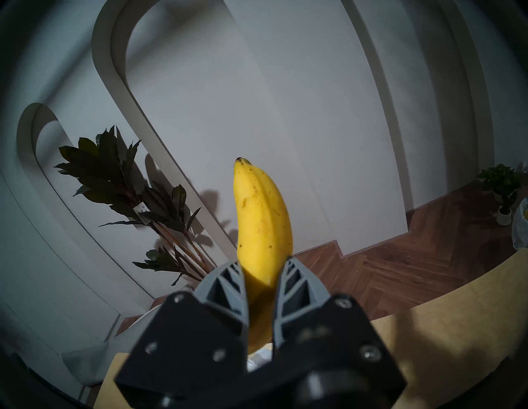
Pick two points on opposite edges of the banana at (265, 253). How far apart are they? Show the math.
Real size ≈ 3.2 cm
Edges: (237, 255), (292, 252)
Size in the image = √((292 - 237)² + (255 - 252)²) = 55 px
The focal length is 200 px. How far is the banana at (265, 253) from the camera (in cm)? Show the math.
Depth = focal length · real size / size in the image = 200 · 3.2 / 55 = 11.6 cm
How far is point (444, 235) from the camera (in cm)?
111.9
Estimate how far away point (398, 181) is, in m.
1.156
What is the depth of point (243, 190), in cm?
12.6
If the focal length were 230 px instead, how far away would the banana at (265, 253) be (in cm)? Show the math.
Depth = focal length · real size / size in the image = 230 · 3.2 / 55 = 13.4 cm
